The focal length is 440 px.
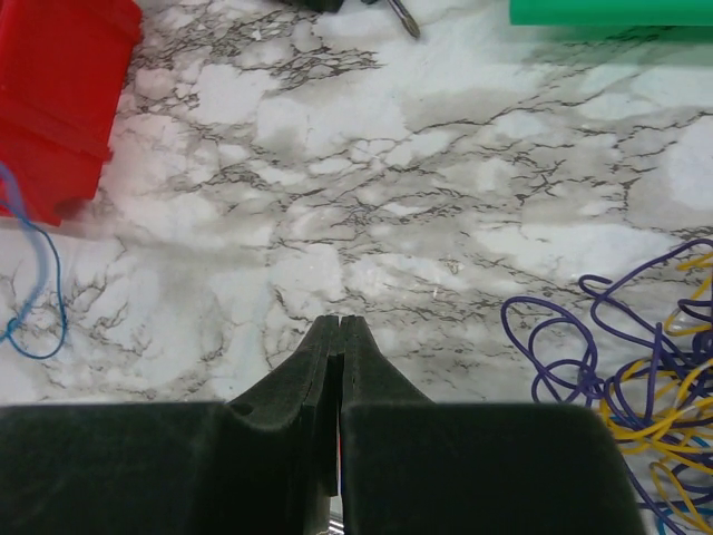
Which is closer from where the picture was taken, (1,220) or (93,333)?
(93,333)

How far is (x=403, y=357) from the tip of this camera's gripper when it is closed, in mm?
62

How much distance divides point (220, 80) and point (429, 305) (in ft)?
0.644

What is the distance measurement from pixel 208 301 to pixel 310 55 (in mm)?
153

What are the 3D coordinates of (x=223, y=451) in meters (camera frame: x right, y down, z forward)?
(-0.011, 0.015, 0.035)

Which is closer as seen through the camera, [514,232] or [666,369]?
[666,369]

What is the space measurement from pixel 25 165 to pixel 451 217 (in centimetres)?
24.4

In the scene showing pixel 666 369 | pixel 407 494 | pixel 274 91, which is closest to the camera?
pixel 407 494

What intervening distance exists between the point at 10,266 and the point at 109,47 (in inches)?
6.86

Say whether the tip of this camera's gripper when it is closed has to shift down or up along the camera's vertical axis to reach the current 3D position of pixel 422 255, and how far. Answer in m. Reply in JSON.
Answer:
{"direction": "up", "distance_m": 0.026}

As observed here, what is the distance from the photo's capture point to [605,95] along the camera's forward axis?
0.190 metres

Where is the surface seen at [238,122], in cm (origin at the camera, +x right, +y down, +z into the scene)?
(-7.3, -8.9, 26.3)

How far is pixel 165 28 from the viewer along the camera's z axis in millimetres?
304

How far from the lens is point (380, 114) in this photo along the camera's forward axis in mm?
229

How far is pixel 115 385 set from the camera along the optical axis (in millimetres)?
260

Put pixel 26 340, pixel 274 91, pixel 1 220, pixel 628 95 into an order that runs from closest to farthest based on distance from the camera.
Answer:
1. pixel 628 95
2. pixel 274 91
3. pixel 26 340
4. pixel 1 220

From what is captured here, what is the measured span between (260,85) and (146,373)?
0.184 metres

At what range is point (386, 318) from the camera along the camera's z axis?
8.16 inches

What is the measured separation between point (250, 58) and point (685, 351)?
27.1 cm

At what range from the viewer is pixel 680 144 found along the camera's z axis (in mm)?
176

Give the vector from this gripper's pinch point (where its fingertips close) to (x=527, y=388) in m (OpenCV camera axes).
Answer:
(0.075, 0.029, 0.031)

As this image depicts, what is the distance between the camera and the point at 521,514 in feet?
0.094

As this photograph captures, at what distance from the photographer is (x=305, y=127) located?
0.244 metres

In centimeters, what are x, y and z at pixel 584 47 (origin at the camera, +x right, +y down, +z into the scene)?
(10.2, -10.1, 19.7)

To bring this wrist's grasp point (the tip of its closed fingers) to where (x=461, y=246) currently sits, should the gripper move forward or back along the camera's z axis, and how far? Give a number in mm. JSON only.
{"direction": "forward", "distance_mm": 51}

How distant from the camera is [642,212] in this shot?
6.93 inches

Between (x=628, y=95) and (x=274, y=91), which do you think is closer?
(x=628, y=95)
